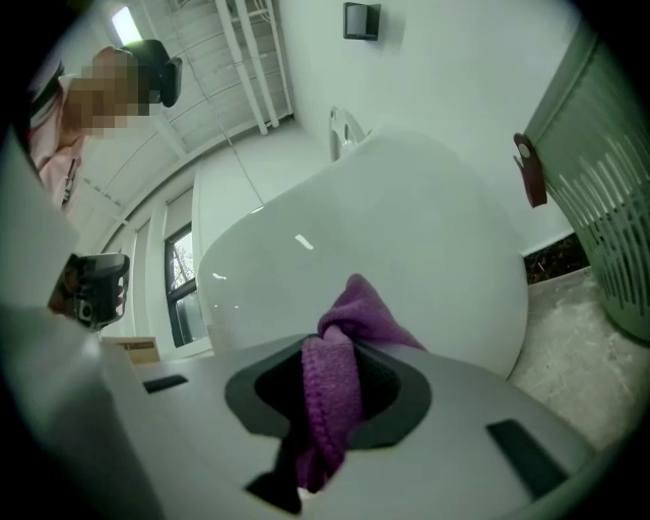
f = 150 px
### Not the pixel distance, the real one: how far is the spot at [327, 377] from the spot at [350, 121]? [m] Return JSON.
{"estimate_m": 0.392}

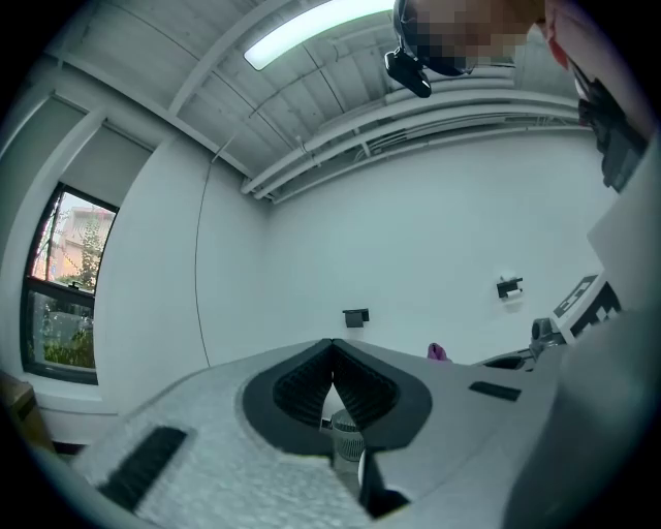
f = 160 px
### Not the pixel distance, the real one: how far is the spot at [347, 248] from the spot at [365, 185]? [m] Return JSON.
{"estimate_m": 0.697}

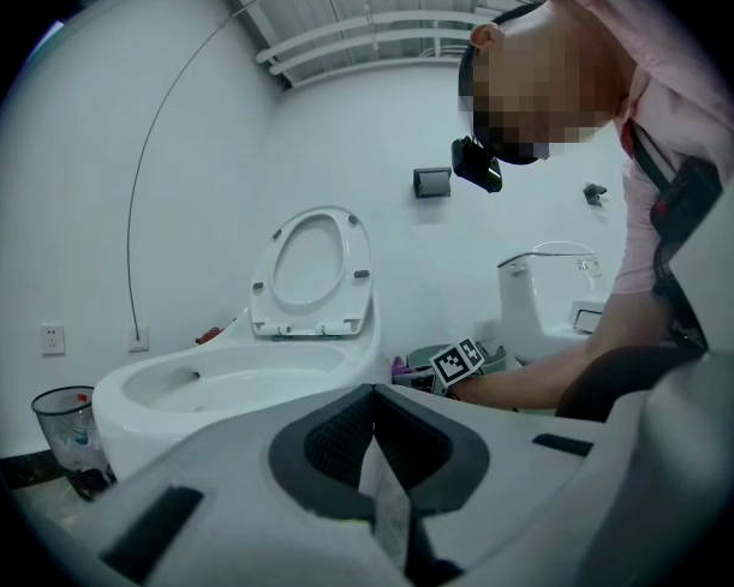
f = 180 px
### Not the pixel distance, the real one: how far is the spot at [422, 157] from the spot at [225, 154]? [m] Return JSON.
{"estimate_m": 1.142}

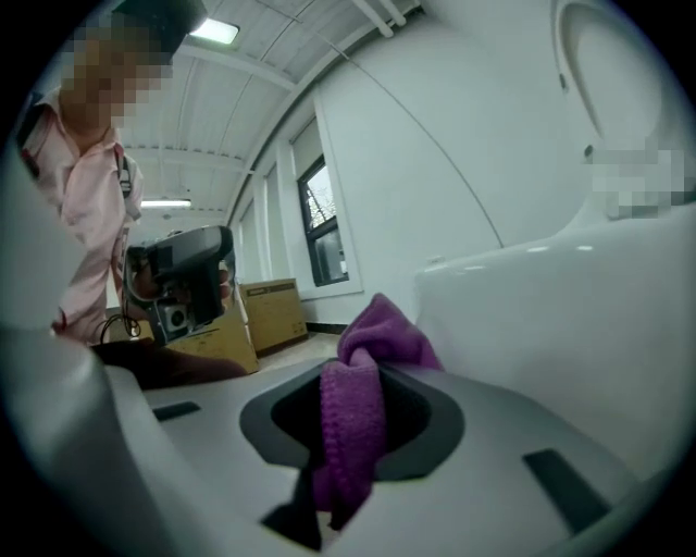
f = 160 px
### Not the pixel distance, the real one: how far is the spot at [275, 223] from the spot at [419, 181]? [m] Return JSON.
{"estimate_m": 2.078}

